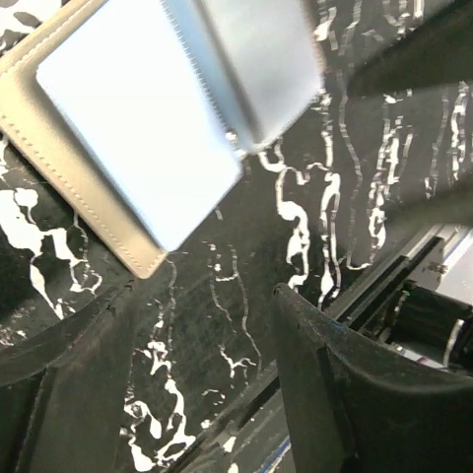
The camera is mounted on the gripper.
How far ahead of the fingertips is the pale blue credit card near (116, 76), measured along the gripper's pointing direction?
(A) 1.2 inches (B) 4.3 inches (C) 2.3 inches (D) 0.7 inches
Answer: C
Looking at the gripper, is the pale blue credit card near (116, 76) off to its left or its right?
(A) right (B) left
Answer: B
